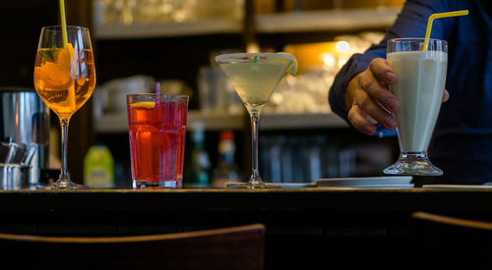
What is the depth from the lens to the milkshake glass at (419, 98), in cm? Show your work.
Edge pixels: (417, 38), (413, 175)
Actual span across the view ≈ 23.9 cm
Span in the image = √((417 - 413)² + (175 - 38)²) = 137 px
Focal length ≈ 650 px
Distance from the camera = focal length × actual span / span in the image = 650 × 23.9 / 137 = 113.4 cm
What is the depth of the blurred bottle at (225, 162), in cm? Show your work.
Edge pixels: (219, 134), (225, 186)
Actual span across the view ≈ 25.4 cm
Span in the image = √((225 - 219)² + (186 - 134)²) = 52 px
Distance from the camera = focal length × actual span / span in the image = 650 × 25.4 / 52 = 317.5 cm
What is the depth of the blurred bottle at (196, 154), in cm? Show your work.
Edge pixels: (202, 122), (196, 187)
Actual span across the view ≈ 31.9 cm
Span in the image = √((202 - 196)² + (187 - 122)²) = 65 px
Distance from the camera = focal length × actual span / span in the image = 650 × 31.9 / 65 = 319.0 cm
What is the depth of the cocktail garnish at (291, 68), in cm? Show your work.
Edge pixels: (280, 51), (295, 75)
Actual span across the view ≈ 5.2 cm
Span in the image = √((295 - 280)² + (75 - 51)²) = 28 px
Distance from the camera = focal length × actual span / span in the image = 650 × 5.2 / 28 = 120.7 cm
